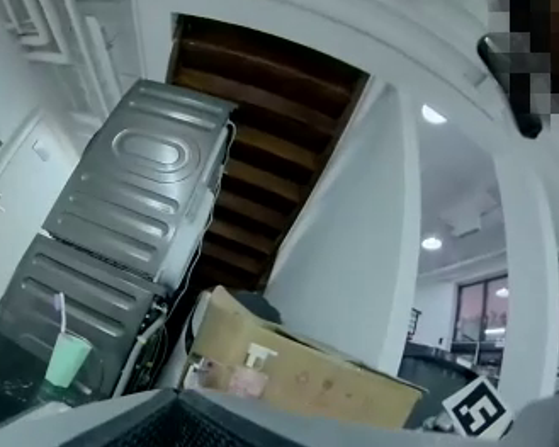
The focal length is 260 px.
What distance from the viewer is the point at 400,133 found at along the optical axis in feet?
4.592

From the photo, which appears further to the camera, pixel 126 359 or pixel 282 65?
pixel 282 65

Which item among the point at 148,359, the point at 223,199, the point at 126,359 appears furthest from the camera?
the point at 223,199

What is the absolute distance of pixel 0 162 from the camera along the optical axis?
136.4 cm

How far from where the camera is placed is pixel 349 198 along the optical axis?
1.737 meters

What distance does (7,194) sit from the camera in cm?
152.7

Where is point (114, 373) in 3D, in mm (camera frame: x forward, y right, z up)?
(577, -468, -458)

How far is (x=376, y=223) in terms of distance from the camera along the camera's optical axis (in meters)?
1.308

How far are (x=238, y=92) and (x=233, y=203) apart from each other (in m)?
0.866

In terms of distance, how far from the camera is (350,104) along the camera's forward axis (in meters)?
1.766

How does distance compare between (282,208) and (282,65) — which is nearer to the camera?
(282,65)

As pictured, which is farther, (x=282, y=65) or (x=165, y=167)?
(x=282, y=65)

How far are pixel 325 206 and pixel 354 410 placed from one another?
1690 millimetres

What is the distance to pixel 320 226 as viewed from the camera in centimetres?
204.6

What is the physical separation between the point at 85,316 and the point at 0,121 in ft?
7.045

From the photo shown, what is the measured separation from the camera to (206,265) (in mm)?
2488

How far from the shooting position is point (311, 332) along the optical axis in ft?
4.541

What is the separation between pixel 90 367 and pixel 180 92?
1.164 meters

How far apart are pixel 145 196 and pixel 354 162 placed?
1.480 metres

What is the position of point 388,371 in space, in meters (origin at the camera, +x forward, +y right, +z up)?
(0.842, 0.409, -0.484)

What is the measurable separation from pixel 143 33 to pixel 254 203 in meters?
1.537

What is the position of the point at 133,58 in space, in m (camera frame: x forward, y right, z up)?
(1.712, -1.048, 1.406)

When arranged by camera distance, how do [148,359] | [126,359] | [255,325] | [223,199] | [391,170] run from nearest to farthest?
[255,325], [126,359], [148,359], [391,170], [223,199]
